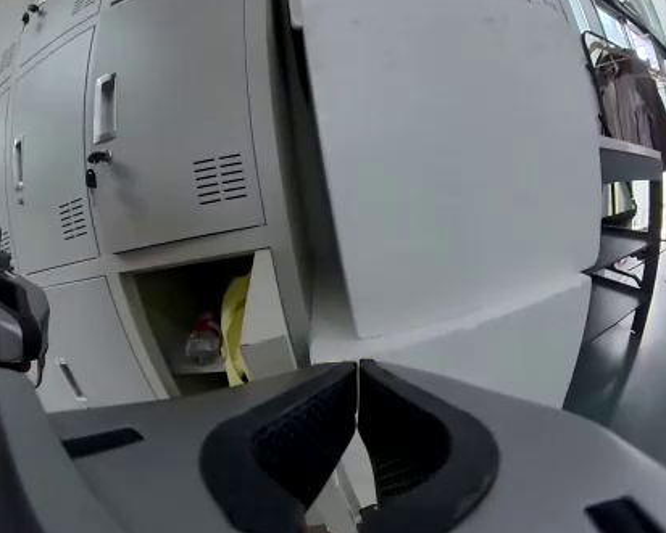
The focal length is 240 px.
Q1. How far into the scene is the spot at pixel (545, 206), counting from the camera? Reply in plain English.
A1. The z-distance from the camera to the spot at pixel (545, 206) is 0.288 meters.

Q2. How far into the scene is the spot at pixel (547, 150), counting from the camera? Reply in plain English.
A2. The z-distance from the camera to the spot at pixel (547, 150) is 0.264 meters.

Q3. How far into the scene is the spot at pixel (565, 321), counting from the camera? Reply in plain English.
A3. The z-distance from the camera to the spot at pixel (565, 321) is 0.323 meters.

